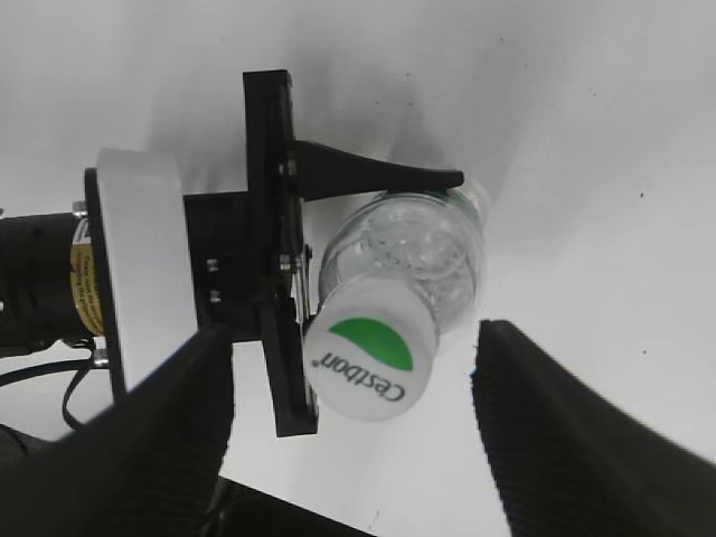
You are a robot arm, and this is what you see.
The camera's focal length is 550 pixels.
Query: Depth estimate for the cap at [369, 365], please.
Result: 5.1 inches
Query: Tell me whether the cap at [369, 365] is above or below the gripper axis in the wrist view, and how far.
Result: 0.2 inches down
